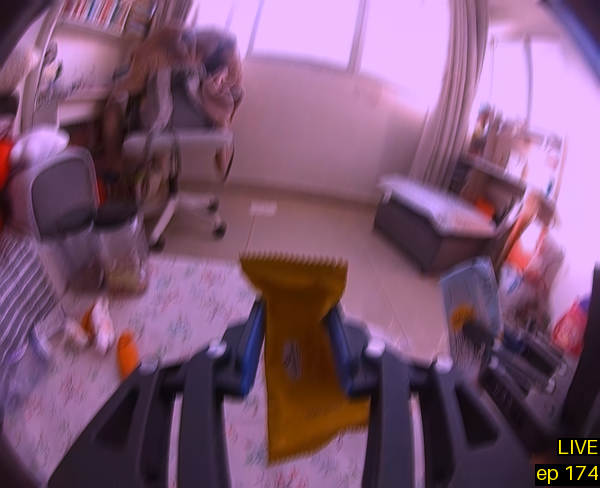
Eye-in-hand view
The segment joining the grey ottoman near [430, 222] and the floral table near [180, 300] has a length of 1.112 meters.
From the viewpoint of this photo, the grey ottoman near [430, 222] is 1.013 meters away.
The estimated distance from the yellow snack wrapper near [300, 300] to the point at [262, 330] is 0.026 meters.
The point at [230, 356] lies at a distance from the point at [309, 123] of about 1.724 meters.
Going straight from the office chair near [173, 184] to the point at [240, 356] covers 1.180 meters.
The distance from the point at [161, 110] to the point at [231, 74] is 0.461 meters.
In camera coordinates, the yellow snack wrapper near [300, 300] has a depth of 0.116 meters.
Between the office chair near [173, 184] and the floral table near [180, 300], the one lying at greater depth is the office chair.
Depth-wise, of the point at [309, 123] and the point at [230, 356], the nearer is the point at [230, 356].
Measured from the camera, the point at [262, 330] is 0.101 meters away.
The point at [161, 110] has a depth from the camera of 0.724 meters.
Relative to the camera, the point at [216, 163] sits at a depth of 1.196 meters.
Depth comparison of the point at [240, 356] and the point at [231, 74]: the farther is the point at [231, 74].
